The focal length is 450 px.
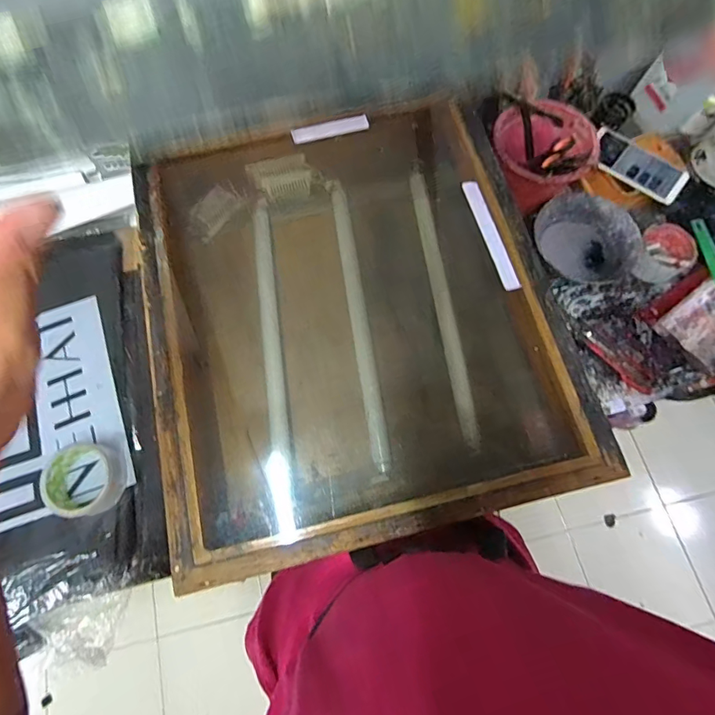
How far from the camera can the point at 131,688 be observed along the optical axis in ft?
4.09

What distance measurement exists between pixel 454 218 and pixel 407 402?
12.30 inches

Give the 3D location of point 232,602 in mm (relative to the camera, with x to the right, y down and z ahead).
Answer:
(-365, 705, 1322)

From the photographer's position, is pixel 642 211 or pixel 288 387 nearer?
pixel 288 387

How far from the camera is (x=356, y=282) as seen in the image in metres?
0.66

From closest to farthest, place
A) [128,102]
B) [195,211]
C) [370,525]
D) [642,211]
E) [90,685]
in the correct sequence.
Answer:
1. [128,102]
2. [370,525]
3. [195,211]
4. [642,211]
5. [90,685]

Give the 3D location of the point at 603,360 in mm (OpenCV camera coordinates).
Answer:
(370, 2, 707)

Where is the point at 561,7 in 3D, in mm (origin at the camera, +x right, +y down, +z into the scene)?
(66, -114, 144)

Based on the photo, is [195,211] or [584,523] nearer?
[195,211]

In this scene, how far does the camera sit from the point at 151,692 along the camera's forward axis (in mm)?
1251

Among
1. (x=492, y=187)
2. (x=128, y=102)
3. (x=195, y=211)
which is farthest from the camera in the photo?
(x=195, y=211)

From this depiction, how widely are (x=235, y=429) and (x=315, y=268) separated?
28.0 cm

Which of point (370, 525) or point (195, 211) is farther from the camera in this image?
point (195, 211)

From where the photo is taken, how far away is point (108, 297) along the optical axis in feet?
2.26

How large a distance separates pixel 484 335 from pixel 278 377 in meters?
0.33

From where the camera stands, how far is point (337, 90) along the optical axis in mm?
142

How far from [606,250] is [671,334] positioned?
16.2 cm

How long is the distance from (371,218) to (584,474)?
1.506 ft

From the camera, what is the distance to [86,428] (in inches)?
24.94

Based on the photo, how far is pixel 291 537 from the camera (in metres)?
0.49

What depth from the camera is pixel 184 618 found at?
51.01 inches

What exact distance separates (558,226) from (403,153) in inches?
11.57

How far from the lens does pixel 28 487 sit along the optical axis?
1.998 ft
